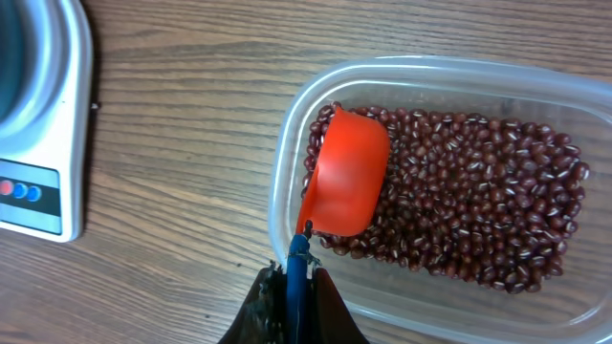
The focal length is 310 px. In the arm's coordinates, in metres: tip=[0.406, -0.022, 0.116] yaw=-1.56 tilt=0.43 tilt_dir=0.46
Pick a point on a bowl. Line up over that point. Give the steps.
Bowl: at (438, 306)
Where the gripper would land: (303, 284)
Error right in the image ≈ 0.066 m
Error up in the image ≈ -0.059 m
Image right, in the arm's axes = (cos(yaw), sin(yaw)) = (cos(-1.56), sin(-1.56)) = (0.011, -1.000)
Image up, in the arm's axes = (-sin(yaw), cos(yaw)) = (1.000, 0.011)
Move = error right × image right + error up × image up = 0.066 × (0.011, -1.000) + (-0.059) × (1.000, 0.011) = (-0.058, -0.067) m
Goal = tip + move = (0.406, -0.022) + (-0.058, -0.067) = (0.348, -0.089) m
Distance to move = √((-0.058)² + (-0.067)²) = 0.089 m
Lined up before moving (within 0.02 m)? 0.089 ≥ 0.02, so no
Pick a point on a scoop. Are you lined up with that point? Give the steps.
Scoop: at (345, 184)
Where the gripper would land: (303, 284)
Error right in the image ≈ 0.009 m
Error up in the image ≈ 0.026 m
Image right, in the arm's axes = (cos(yaw), sin(yaw)) = (cos(-1.56), sin(-1.56)) = (0.011, -1.000)
Image up, in the arm's axes = (-sin(yaw), cos(yaw)) = (1.000, 0.011)
Move = error right × image right + error up × image up = 0.009 × (0.011, -1.000) + 0.026 × (1.000, 0.011) = (0.026, -0.009) m
Goal = tip + move = (0.406, -0.022) + (0.026, -0.009) = (0.432, -0.031) m
Distance to move = √(0.026² + (-0.009)²) = 0.028 m
Lined up (within 0.02 m)? 0.028 ≥ 0.02, so no
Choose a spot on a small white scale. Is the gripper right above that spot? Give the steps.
Small white scale: at (43, 118)
Where the gripper would land: (303, 284)
Error right in the image ≈ -0.225 m
Error up in the image ≈ 0.067 m
Image right, in the arm's axes = (cos(yaw), sin(yaw)) = (cos(-1.56), sin(-1.56)) = (0.011, -1.000)
Image up, in the arm's axes = (-sin(yaw), cos(yaw)) = (1.000, 0.011)
Move = error right × image right + error up × image up = -0.225 × (0.011, -1.000) + 0.067 × (1.000, 0.011) = (0.065, 0.226) m
Goal = tip + move = (0.406, -0.022) + (0.065, 0.226) = (0.471, 0.204) m
Distance to move = √(0.065² + 0.226²) = 0.235 m
Lined up (within 0.02 m)? 0.235 ≥ 0.02, so no
